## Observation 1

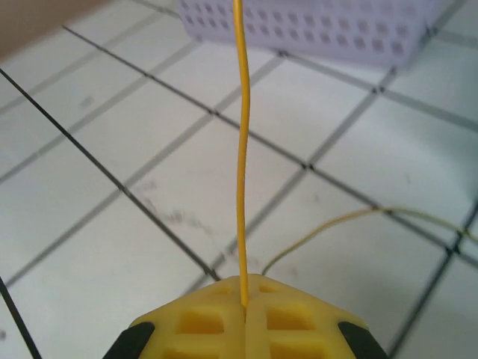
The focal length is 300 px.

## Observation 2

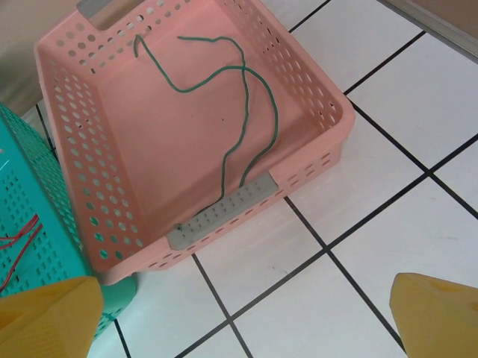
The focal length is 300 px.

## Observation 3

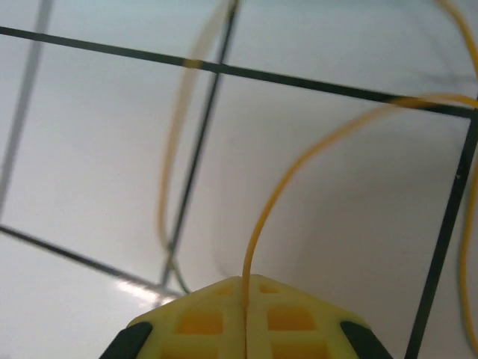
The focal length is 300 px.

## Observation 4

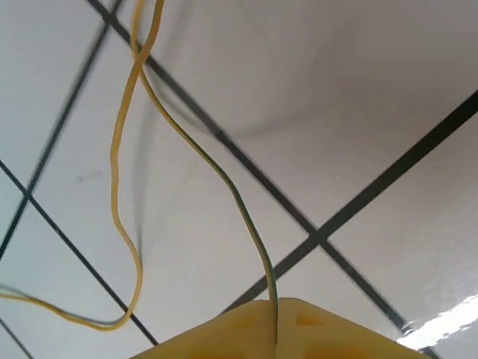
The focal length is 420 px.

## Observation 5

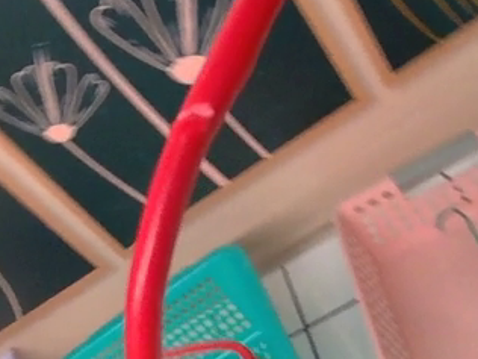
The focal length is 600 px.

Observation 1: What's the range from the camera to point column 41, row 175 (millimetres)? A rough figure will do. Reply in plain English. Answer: 248 mm, roughly.
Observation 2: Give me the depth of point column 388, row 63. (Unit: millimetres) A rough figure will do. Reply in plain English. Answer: Depth: 269 mm.
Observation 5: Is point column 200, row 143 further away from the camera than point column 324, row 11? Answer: no
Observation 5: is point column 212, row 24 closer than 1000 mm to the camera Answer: yes
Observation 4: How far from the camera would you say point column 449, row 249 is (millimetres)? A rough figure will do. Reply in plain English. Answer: Its depth is about 111 mm.
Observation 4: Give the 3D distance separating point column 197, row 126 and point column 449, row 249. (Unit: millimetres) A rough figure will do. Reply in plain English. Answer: About 85 mm.
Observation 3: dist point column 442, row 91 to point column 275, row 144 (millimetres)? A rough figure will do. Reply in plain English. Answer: Roughly 64 mm.
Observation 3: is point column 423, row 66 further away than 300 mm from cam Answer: no
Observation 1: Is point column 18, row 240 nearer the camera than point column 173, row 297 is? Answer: no
